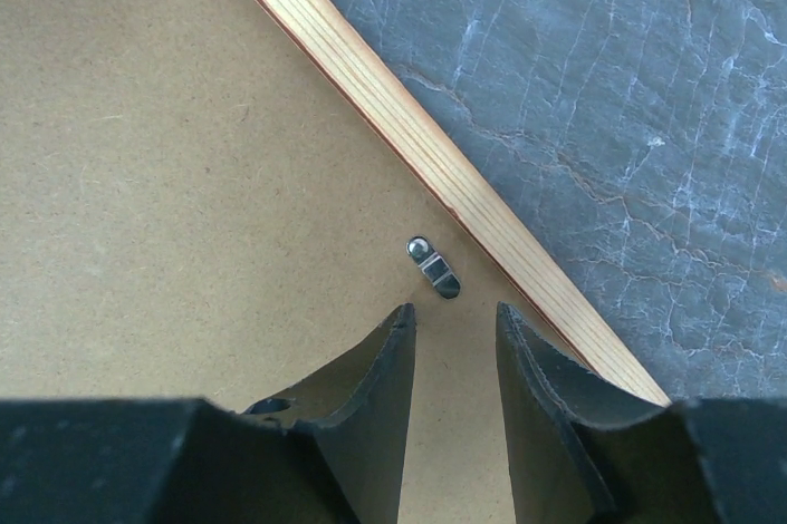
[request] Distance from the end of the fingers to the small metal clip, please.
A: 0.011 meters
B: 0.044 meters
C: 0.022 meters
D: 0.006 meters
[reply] C
